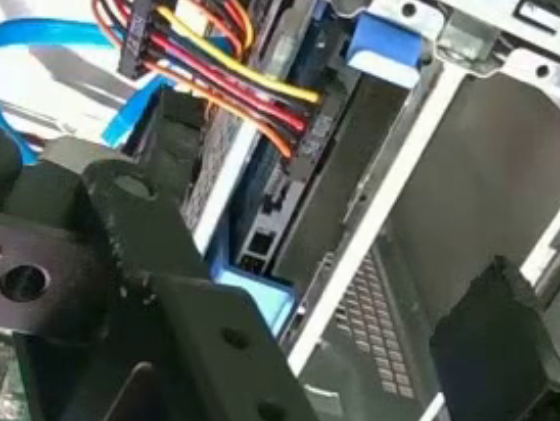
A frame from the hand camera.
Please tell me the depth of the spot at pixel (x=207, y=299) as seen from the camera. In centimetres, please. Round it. 9 cm
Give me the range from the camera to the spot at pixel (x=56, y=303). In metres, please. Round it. 0.10 m
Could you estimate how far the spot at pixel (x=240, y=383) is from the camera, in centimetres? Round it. 8 cm
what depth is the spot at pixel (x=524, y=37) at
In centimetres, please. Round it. 18 cm
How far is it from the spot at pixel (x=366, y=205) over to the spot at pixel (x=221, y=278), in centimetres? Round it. 4 cm
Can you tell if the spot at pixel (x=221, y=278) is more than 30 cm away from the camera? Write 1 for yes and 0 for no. 0
